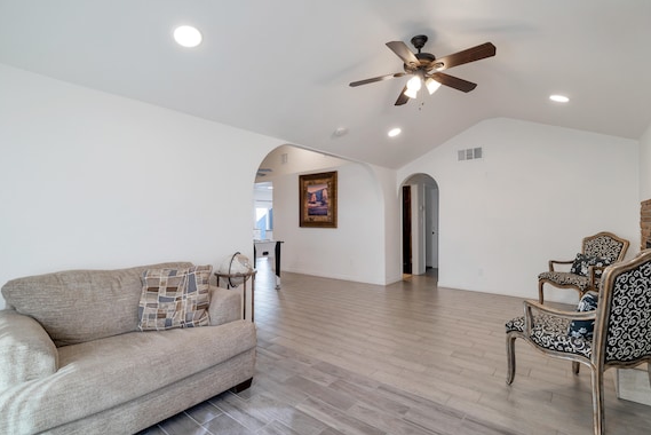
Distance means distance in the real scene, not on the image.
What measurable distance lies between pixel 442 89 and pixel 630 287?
2.84 metres

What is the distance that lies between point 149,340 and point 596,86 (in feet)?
14.2

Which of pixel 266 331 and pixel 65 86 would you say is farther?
pixel 266 331

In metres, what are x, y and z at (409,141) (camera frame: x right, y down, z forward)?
(1.41, -1.26, 5.20)

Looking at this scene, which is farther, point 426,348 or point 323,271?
point 323,271

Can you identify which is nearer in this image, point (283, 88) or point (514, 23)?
point (514, 23)

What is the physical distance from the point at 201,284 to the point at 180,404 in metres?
0.86

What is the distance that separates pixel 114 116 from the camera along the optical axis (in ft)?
9.00

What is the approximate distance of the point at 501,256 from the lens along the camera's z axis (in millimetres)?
5067

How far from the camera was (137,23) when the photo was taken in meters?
2.17

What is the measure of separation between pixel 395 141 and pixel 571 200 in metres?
2.74

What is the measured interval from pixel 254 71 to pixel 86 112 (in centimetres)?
136

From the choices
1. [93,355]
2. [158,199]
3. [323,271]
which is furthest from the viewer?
[323,271]

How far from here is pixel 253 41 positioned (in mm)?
2480

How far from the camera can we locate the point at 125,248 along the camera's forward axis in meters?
2.77

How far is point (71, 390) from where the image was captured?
1.62 m

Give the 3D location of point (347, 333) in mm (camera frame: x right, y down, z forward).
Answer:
(261, 1336, 3578)

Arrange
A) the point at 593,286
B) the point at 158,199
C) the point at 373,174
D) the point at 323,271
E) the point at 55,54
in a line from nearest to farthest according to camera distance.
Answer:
the point at 55,54
the point at 158,199
the point at 593,286
the point at 373,174
the point at 323,271

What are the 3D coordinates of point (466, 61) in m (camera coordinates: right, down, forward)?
(1.06, -1.17, 2.33)

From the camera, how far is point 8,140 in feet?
7.39

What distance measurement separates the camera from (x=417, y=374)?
8.50 feet

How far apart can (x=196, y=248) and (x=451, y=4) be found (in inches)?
119

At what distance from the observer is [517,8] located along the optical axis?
206 centimetres
